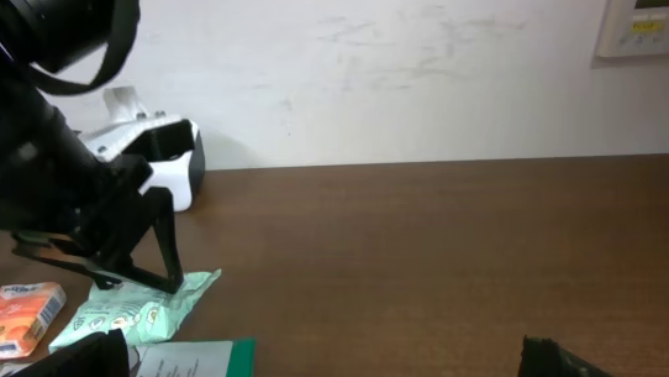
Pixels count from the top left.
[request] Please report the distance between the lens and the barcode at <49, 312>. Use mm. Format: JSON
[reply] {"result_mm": 354}
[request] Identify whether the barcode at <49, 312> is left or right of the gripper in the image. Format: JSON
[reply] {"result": "left"}
